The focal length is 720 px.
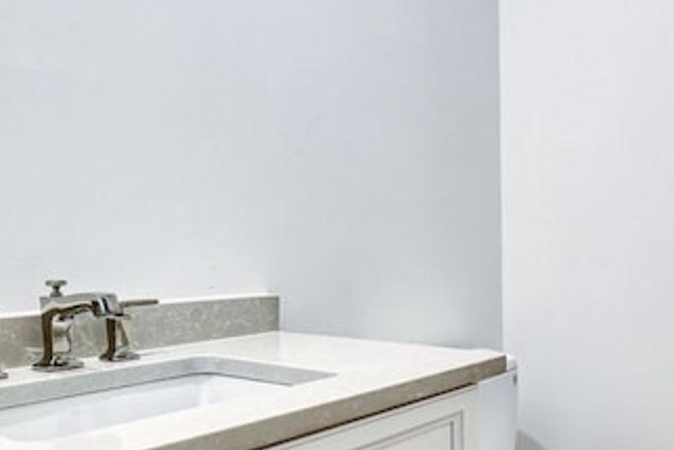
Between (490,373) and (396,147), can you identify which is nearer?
(490,373)

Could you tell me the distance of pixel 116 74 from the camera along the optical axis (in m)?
1.23

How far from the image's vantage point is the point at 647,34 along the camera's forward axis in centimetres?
180

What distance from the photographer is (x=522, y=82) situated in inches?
80.9

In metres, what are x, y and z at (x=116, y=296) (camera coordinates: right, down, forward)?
(-0.32, 0.11, 1.13)

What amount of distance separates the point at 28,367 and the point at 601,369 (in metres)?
1.41

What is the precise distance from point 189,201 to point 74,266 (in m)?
0.23

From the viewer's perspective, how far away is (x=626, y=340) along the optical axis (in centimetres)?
182

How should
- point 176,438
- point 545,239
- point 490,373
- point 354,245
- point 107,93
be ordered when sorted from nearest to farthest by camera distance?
point 176,438 → point 490,373 → point 107,93 → point 354,245 → point 545,239

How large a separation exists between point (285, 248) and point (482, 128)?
83cm

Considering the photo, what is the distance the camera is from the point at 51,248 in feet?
3.73

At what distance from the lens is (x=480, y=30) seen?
80.1 inches

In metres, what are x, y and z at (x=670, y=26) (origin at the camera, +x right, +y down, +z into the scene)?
(0.85, -0.51, 1.76)

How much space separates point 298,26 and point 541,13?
84cm

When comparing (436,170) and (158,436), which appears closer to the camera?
(158,436)

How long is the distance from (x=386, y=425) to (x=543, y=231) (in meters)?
1.28

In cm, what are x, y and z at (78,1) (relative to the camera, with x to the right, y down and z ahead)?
(-39, -35, 119)

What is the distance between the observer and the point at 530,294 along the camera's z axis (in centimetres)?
203

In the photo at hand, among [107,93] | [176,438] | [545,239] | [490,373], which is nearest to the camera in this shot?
[176,438]

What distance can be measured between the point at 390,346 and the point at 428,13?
104 centimetres

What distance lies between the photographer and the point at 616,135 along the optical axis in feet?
6.09

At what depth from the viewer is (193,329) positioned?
1267mm

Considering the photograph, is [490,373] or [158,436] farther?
[490,373]
